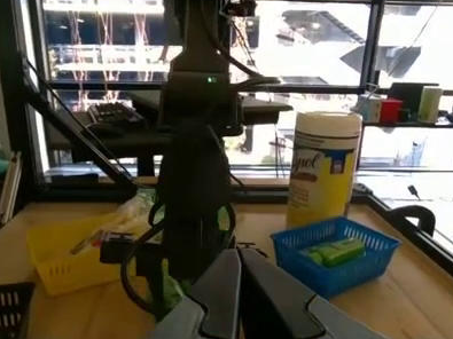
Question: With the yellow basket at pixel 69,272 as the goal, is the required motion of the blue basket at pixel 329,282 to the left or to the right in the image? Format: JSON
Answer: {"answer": "left"}

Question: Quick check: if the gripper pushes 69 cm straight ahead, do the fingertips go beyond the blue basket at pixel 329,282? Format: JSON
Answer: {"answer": true}

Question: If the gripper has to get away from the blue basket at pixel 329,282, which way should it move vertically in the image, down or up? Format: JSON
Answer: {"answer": "up"}

